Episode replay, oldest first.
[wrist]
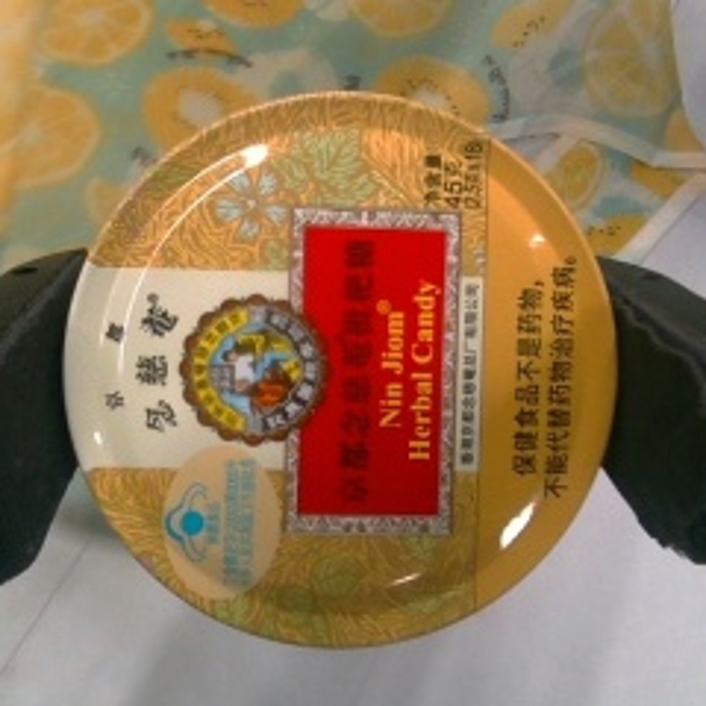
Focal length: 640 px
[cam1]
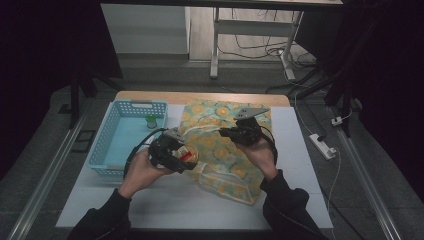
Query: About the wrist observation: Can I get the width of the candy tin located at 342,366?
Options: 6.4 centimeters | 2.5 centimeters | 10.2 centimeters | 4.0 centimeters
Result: 6.4 centimeters
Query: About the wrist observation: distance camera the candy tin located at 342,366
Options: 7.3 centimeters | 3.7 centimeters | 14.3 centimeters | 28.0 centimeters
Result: 7.3 centimeters
